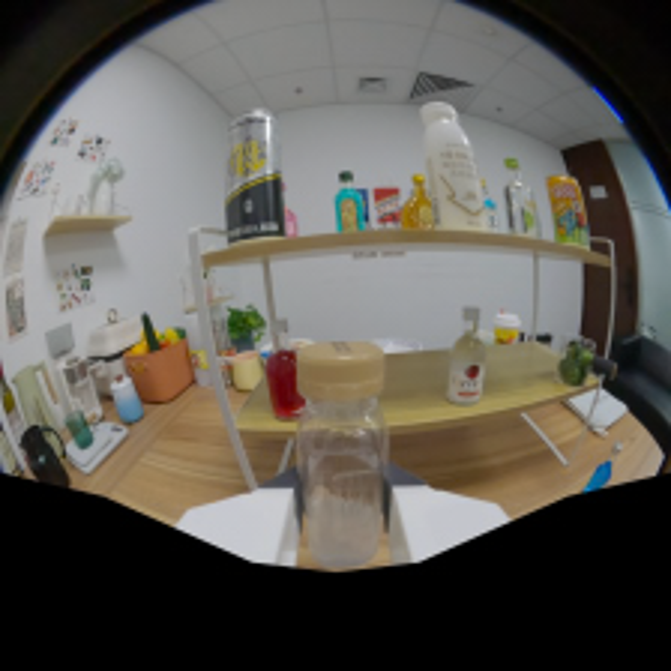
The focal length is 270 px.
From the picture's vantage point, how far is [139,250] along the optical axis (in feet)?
2.854

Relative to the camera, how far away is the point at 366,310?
2.069 meters

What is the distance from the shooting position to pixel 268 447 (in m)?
0.441

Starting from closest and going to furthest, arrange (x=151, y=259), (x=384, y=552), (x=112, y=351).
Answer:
(x=384, y=552), (x=112, y=351), (x=151, y=259)

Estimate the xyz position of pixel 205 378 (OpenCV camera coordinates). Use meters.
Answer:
(-0.389, 0.124, 0.707)

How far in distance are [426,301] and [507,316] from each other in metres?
1.415

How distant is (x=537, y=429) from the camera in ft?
1.189

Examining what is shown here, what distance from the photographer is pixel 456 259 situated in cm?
190.7

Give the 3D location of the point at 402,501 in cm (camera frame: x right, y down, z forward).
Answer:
(2.5, 6.0, 8.0)

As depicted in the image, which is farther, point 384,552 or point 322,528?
point 384,552

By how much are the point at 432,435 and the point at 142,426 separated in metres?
0.659

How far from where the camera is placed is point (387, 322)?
6.850ft

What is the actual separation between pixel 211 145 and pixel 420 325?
7.197ft

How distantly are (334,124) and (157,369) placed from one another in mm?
2212

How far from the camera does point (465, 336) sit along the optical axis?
0.234m

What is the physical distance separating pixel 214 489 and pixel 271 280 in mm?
349

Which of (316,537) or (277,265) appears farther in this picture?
(277,265)

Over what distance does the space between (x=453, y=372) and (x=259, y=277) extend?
2011 millimetres

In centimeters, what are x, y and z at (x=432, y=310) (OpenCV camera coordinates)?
(79.5, -22.4, 203.7)

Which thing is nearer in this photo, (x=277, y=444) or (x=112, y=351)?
(x=277, y=444)

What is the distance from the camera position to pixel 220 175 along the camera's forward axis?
1571 mm

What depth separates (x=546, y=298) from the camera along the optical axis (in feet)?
6.314

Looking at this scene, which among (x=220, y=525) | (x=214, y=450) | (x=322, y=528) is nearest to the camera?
(x=220, y=525)
